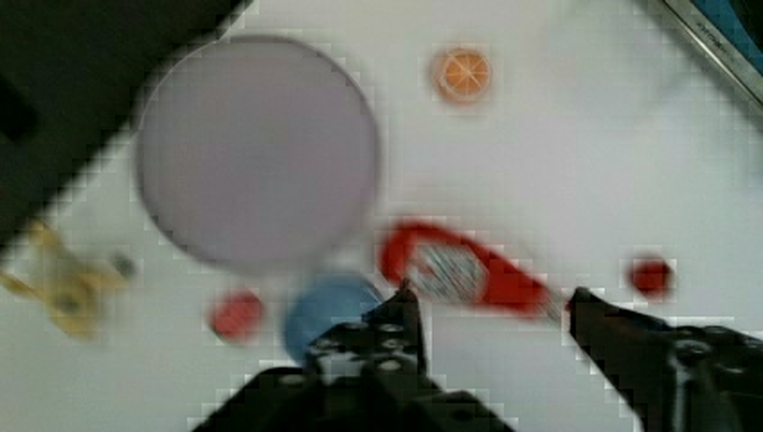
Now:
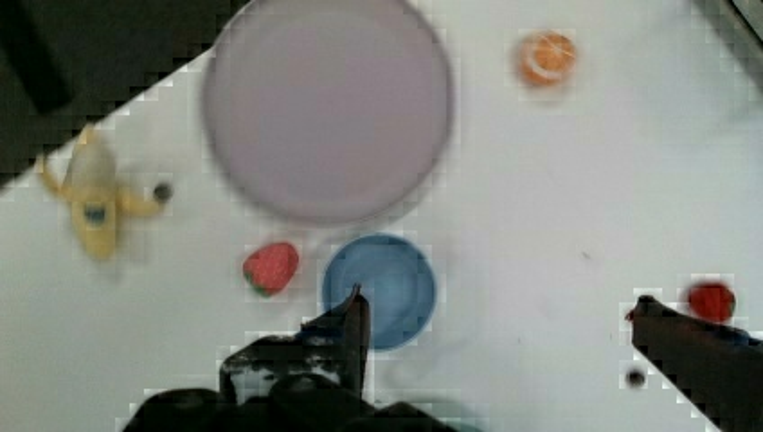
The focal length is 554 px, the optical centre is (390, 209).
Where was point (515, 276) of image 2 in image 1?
[556, 200]
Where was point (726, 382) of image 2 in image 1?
on the gripper
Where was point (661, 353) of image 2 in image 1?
on the gripper
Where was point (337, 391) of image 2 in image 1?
on the gripper
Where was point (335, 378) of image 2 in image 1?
on the gripper
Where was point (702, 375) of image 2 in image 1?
on the gripper
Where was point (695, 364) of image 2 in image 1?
on the gripper
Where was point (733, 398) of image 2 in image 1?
on the gripper
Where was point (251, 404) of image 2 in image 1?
on the gripper
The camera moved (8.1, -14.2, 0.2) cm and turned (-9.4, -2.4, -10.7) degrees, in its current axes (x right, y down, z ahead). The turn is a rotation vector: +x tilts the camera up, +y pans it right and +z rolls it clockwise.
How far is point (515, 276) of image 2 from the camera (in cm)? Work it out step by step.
Same point in image 1: (556, 200)
Lens distortion: small
Corrected for the turn = (556, 200) rotated by (9.4, 2.4, 10.7) degrees = (591, 142)
Shift in y = 142 - 276 = -134 px
Pixels from centre = 142 - 209 = -67 px
Depth = (focal length * move down - pixels from centre * move ahead) / shift = (554 * (-14.2) - (-67) * 0.2) / (-134) = (-7866.8 - (-13.4)) / (-134) = -7853.4 / (-134) = 58.6 cm
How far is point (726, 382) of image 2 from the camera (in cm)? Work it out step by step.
Same point in image 1: it moves with the camera, so can't triangulate
Depth: about 12.5 cm
